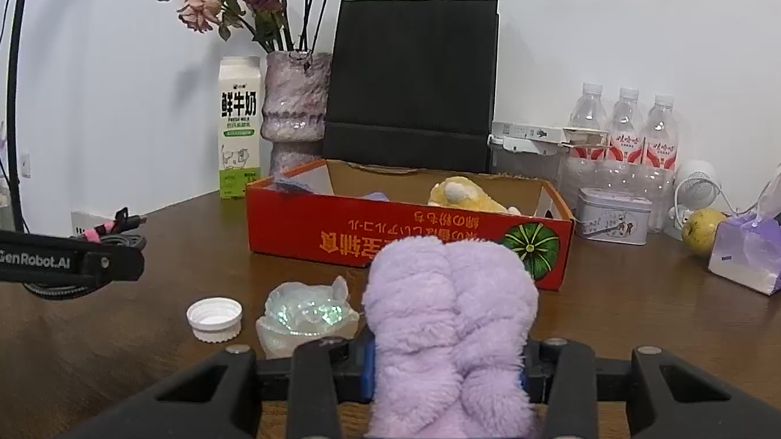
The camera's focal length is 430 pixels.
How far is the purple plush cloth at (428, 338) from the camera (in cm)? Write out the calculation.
Physical span ≈ 4.0 cm
Endpoints: (375, 338), (527, 338)
Span in the image = 527 - 375 = 152 px
Depth = focal length × physical span / span in the image = 430 × 4.0 / 152 = 11.3 cm
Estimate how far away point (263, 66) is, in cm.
71.2
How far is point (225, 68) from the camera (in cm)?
61.7
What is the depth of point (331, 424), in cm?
6.3
